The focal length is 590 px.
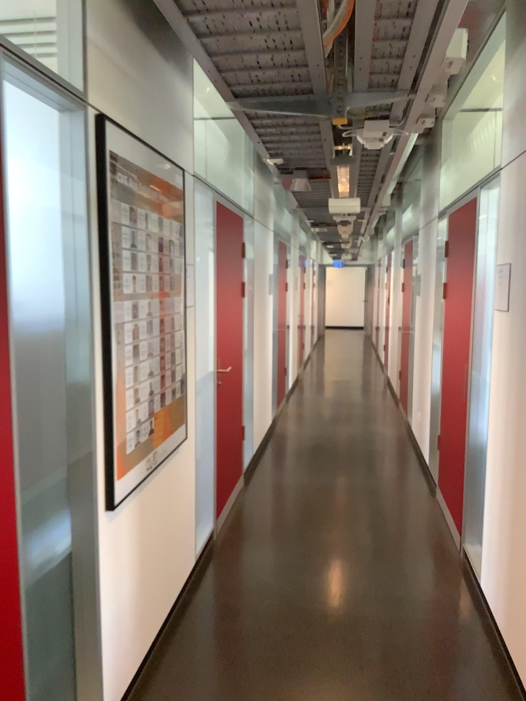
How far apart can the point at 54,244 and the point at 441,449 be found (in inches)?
133

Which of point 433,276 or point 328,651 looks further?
point 433,276

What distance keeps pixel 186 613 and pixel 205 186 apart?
219 cm

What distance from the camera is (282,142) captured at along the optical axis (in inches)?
118

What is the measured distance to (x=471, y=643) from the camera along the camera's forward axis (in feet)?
8.63

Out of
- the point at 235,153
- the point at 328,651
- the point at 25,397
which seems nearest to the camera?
the point at 25,397

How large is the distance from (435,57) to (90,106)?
109 cm

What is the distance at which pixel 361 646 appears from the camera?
2.61 m

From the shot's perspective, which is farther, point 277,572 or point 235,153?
point 235,153

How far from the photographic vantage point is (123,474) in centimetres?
213

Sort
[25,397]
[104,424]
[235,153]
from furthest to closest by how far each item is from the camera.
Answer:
[235,153] > [104,424] > [25,397]

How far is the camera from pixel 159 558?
254 cm

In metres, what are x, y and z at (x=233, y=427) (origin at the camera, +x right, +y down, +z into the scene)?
(-0.21, 0.62, 4.36)

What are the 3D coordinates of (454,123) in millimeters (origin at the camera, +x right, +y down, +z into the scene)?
(1320, -1503, 4027)

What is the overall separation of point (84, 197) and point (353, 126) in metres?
1.32

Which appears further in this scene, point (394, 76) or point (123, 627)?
point (123, 627)

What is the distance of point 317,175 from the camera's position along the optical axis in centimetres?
404

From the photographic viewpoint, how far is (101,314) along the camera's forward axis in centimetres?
195

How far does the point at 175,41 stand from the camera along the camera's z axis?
2.58 m

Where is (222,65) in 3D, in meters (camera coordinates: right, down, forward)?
(-0.13, -0.94, 1.99)

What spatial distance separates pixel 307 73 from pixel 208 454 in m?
2.23

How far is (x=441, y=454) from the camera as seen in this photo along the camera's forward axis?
434cm

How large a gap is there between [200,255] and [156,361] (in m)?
0.95
